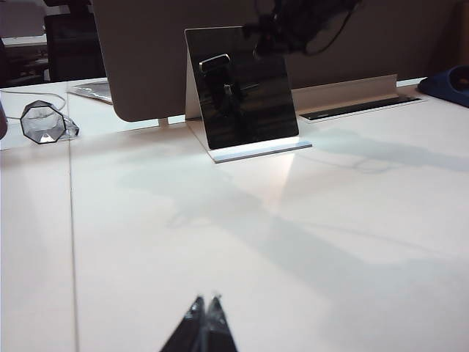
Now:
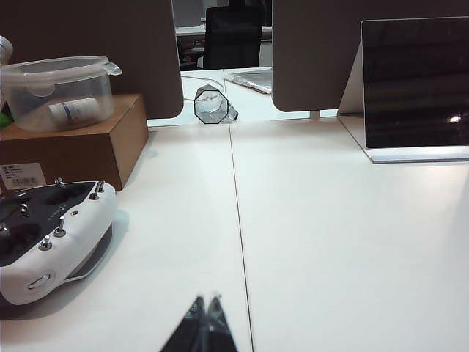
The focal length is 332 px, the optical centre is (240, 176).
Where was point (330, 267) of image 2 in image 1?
[167, 272]
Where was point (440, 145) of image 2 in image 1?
[270, 139]
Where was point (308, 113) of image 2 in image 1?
[156, 121]
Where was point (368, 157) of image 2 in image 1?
[211, 158]
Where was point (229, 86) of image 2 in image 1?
[73, 99]
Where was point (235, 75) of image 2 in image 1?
[79, 87]
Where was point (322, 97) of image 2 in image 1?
[167, 105]
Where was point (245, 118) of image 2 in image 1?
[89, 132]
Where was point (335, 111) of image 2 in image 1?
[183, 116]
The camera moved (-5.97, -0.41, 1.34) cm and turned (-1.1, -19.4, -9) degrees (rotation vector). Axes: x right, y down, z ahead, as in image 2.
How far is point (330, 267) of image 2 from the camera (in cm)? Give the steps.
In image 1: (167, 272)
Lens distortion: small
With the camera's turn undone = (167, 272) rotated by (1.1, 19.4, 9) degrees = (267, 259)
Parallax in x = 267 − 330 = -63 px
Pixels from centre = 267 − 240 = 27 px
Depth = (focal length × move right − pixels from centre × move ahead) ÷ parallax = (332 × (-5.97) − 27 × 1.34) ÷ (-63) = (-1982.04 − 36.18) ÷ (-63) = -2018.22 ÷ (-63) = 32.0 cm
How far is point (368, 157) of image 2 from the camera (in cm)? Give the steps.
In image 1: (211, 158)
Lens distortion: small
With the camera's turn undone = (211, 158) rotated by (1.1, 19.4, 9) degrees = (329, 156)
Parallax in x = 329 − 368 = -39 px
Pixels from centre = 329 − 240 = 89 px
Depth = (focal length × move right − pixels from centre × move ahead) ÷ parallax = (332 × (-5.97) − 89 × 1.34) ÷ (-39) = (-1982.04 − 119.26) ÷ (-39) = -2101.3 ÷ (-39) = 53.9 cm
